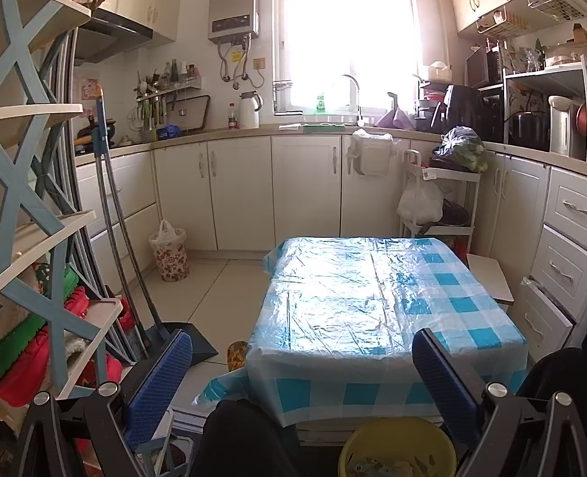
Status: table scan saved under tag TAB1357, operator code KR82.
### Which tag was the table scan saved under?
TAB1357

### The table at x=374, y=304 and the point at x=152, y=214: which one is nearer to the camera? Format: JSON
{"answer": "table at x=374, y=304"}

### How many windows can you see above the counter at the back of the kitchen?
Just one

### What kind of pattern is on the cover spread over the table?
It has a blue and white checked pattern.

### Give an estimate of the distance between the yellow bin at x=396, y=469 and the white cart at x=441, y=197. I need it in m. Format: JSON
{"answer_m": 1.14}

### Which of the yellow bin at x=396, y=469 and the white cart at x=441, y=197 is at the greater distance from the camera? Format: JSON
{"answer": "white cart"}

### Please identify which of the point at x=162, y=78 and the spot at x=169, y=255 is nearest the camera. Format: JSON
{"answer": "spot at x=169, y=255"}

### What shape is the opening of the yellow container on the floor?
Its opening is round.

